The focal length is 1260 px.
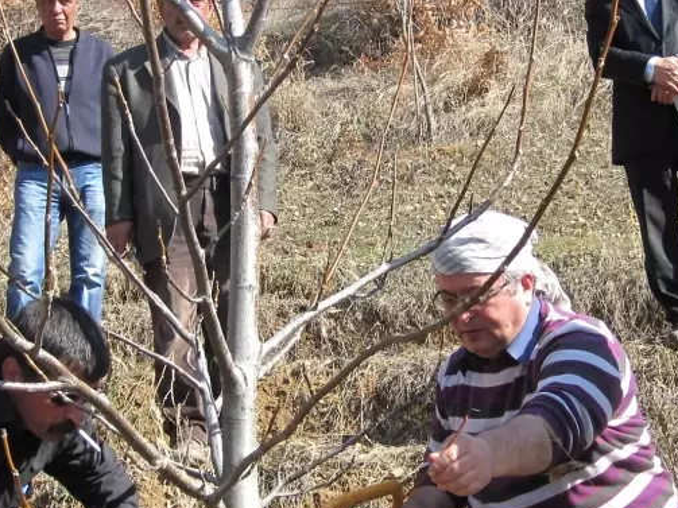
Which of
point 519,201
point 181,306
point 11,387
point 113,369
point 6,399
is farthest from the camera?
point 519,201

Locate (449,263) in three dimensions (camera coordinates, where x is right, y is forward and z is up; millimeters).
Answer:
(235, 2672, -19)

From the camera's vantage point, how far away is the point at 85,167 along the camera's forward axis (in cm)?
542

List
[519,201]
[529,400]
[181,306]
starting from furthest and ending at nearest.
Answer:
1. [519,201]
2. [181,306]
3. [529,400]

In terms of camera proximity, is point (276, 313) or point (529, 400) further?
point (276, 313)

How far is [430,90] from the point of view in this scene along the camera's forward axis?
36.4 feet

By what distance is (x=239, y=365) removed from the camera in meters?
2.33

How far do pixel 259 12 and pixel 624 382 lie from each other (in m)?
1.18

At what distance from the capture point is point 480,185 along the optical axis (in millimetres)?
8764

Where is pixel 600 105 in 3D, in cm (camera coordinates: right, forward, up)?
(233, 1117, 132)

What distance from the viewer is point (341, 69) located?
14.5 metres

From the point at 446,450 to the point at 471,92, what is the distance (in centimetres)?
909

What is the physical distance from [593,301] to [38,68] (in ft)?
9.21

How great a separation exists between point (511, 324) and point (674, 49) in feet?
8.83

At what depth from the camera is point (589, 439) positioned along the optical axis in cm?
261

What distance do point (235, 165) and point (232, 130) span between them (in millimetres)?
177

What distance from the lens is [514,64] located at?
11384 mm

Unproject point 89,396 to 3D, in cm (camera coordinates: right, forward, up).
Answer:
(-40, 204, -23)

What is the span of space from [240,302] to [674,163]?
3.27 m

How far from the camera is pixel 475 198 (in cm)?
838

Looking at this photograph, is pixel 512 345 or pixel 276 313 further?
pixel 276 313

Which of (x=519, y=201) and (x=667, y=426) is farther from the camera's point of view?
(x=519, y=201)

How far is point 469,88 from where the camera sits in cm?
1129
